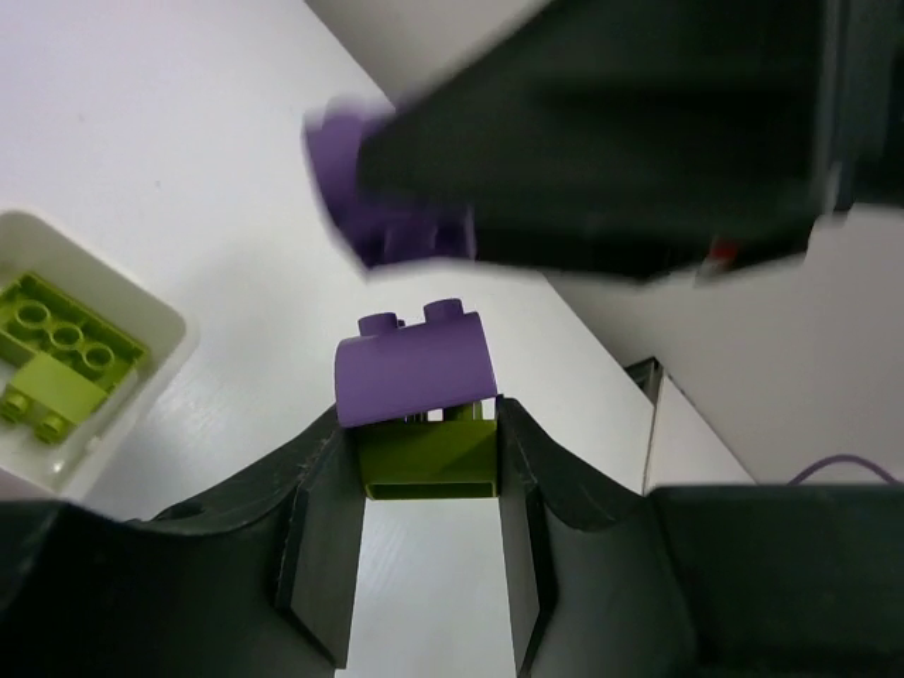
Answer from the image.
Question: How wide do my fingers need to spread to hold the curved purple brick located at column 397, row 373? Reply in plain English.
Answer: 19 mm wide.

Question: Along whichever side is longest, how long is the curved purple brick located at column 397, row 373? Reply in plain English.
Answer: Estimated 32 mm.

